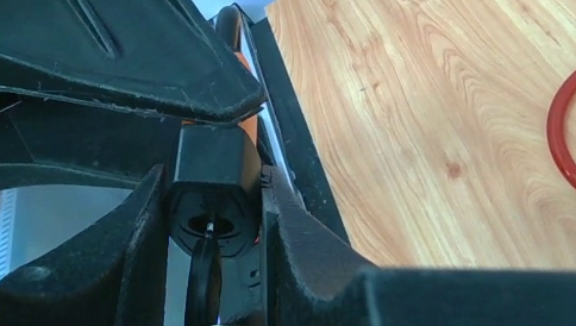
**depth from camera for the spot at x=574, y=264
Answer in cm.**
41.4 centimetres.

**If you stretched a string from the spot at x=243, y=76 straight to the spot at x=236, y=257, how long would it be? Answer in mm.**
45 millimetres.

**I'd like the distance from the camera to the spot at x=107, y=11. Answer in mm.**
128 millimetres.

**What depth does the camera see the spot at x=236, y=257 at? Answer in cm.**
13.0 centimetres.

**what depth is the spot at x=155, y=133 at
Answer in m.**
0.165 metres.

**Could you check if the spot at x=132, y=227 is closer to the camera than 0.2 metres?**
Yep.

